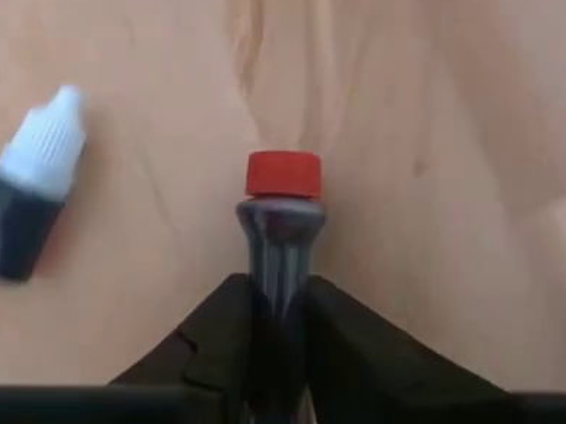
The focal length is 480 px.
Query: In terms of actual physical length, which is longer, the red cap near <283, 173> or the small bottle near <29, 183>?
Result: The small bottle.
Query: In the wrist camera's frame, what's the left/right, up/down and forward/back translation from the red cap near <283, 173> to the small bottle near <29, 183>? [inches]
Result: 2.2 inches to the left, then 0.0 inches down, then 0.6 inches forward.
